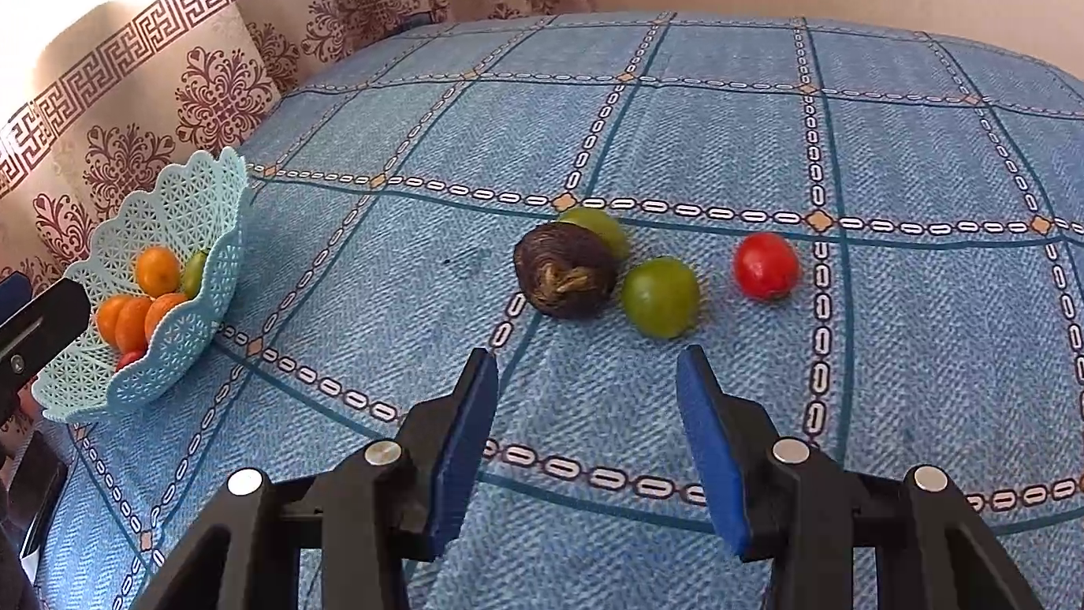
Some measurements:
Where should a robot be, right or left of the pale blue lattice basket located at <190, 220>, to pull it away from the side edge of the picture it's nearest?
Right.

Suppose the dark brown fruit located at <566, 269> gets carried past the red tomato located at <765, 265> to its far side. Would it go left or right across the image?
Right.

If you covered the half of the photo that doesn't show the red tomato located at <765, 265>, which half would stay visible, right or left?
Right.

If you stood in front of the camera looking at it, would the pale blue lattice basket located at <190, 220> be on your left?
No.

